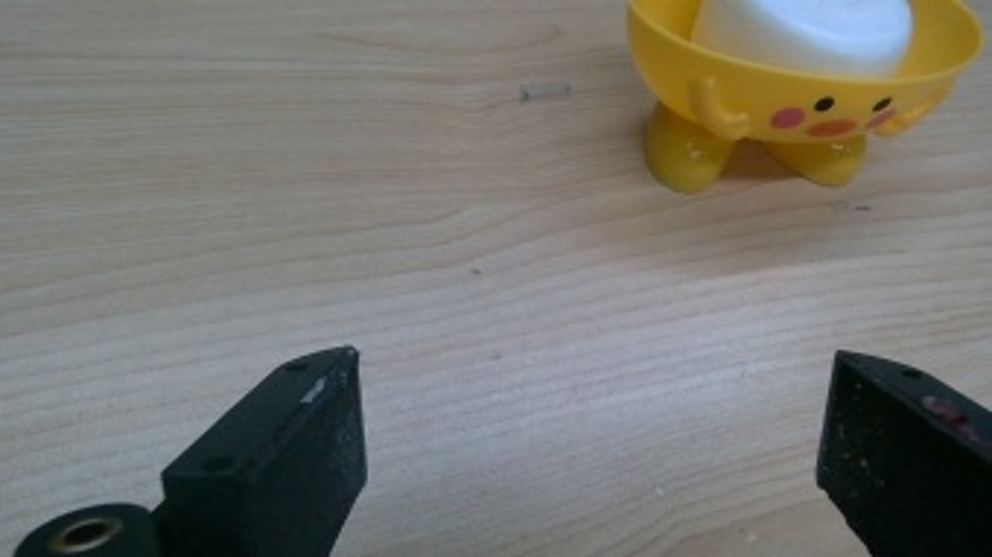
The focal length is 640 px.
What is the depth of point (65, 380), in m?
0.161
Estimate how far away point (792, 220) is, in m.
0.233
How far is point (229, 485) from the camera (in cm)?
6.4
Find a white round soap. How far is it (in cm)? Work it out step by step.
Position in the image: (841, 36)
Edge pixels: (692, 37), (908, 37)
Apparent size = 908 - 692 = 216 px
Real size: about 6.5 cm
Distance from the camera = focal length * real size / apparent size = 640 * 6.5 / 216 = 19.3 cm
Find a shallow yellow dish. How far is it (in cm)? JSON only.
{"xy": [730, 97], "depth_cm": 19.0}
